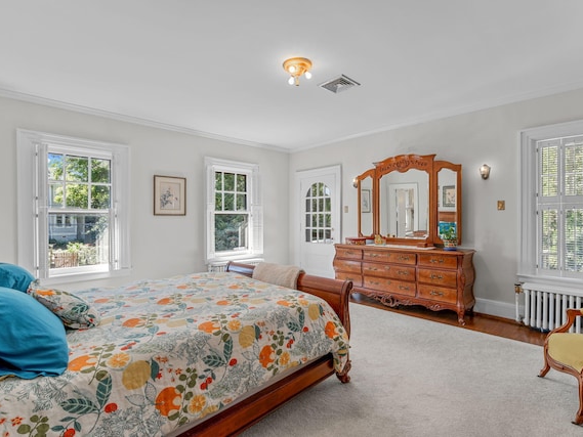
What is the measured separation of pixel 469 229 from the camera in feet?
13.7

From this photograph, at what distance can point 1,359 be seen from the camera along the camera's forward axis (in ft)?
4.15

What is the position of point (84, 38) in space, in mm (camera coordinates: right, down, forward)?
(-1591, -1388, 2473)

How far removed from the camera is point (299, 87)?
3433 mm

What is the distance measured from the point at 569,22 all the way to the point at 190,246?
4840 mm

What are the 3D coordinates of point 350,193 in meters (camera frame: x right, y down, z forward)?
(1.01, -0.42, 5.46)

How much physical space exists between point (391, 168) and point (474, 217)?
1302 millimetres

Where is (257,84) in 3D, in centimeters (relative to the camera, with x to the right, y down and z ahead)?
(-35, -140, 334)

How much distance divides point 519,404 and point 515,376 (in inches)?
17.1

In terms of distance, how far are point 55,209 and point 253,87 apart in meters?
2.76

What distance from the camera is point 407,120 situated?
4618 mm

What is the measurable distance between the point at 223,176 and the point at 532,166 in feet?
14.2

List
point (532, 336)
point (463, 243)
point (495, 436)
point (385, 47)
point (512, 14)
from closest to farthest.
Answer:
point (495, 436) → point (512, 14) → point (385, 47) → point (532, 336) → point (463, 243)

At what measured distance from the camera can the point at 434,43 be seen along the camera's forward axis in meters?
2.57

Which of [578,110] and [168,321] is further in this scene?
[578,110]

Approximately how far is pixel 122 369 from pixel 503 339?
3501 mm

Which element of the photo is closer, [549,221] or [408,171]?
[549,221]

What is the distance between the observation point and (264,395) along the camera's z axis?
191cm

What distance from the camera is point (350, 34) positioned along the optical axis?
8.01 ft

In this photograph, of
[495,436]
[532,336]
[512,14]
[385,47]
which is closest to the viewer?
[495,436]

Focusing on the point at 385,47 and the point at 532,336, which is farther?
the point at 532,336

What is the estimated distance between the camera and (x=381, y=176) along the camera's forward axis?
492 cm

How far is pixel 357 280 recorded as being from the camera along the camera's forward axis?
4.73 m
